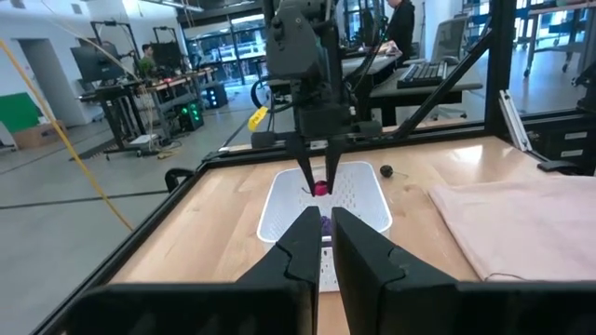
1. Which is closer to the camera if you compare the point at <144, 201> and the point at <292, 183>?
point at <292, 183>
2. Which sits further from the lens, the point at <332, 286> or the point at <200, 27>?
point at <200, 27>
3. Give the depth of the point at <370, 262> relative to the camera. Measure in meters. Digits only.
0.07
